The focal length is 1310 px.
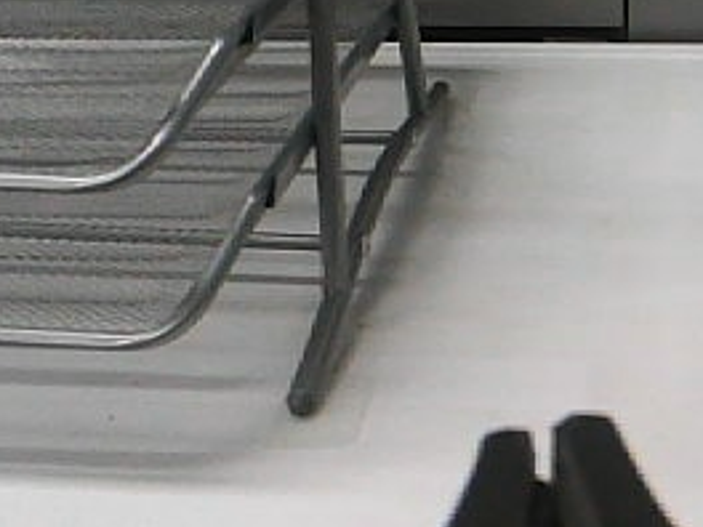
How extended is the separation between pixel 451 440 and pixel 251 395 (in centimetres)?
7.7

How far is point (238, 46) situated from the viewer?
0.418m

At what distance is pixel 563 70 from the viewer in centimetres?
70.7

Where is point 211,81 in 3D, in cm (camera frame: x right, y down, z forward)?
(-4.2, -5.6, 40.9)

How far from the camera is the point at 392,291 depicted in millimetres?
525

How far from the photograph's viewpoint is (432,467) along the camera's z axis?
0.431m

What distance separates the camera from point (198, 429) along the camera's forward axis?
0.461 m

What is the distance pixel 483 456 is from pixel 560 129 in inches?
21.83

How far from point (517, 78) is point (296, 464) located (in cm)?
32.7

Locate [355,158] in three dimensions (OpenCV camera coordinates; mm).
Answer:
(2, -48, 607)

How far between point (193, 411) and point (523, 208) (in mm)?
182

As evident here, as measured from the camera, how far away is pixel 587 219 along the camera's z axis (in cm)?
56.2

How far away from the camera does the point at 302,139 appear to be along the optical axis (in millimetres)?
476

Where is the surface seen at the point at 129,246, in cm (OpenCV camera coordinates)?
(-9.1, -0.8, 56.2)

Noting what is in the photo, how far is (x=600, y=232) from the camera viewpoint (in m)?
0.552

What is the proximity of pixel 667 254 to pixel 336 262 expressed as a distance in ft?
0.460

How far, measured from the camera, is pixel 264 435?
45.4 centimetres
